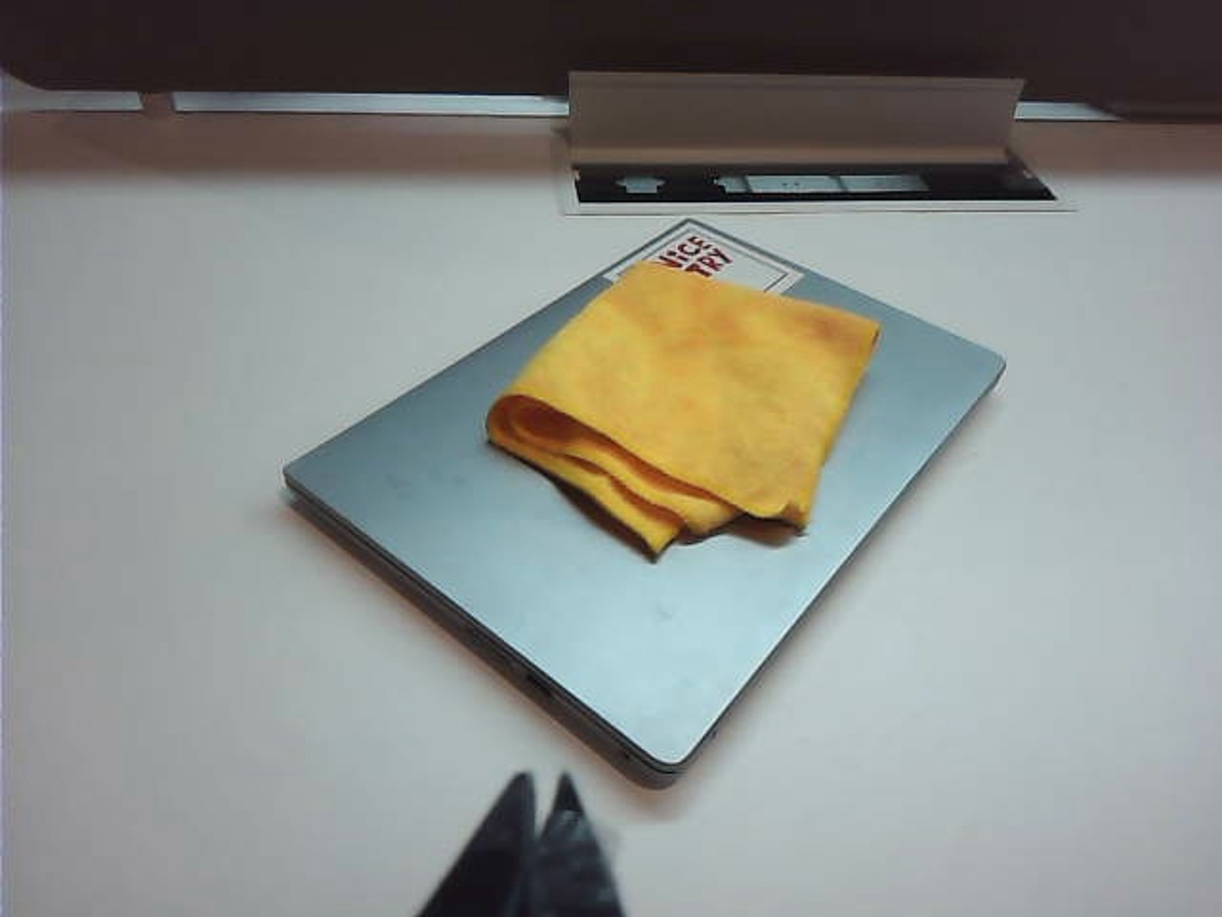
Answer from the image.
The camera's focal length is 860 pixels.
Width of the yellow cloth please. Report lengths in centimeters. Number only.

14.6

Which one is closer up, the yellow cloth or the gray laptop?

gray laptop

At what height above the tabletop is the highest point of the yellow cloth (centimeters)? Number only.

5.2

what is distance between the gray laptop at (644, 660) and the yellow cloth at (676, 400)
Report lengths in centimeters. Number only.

13.7

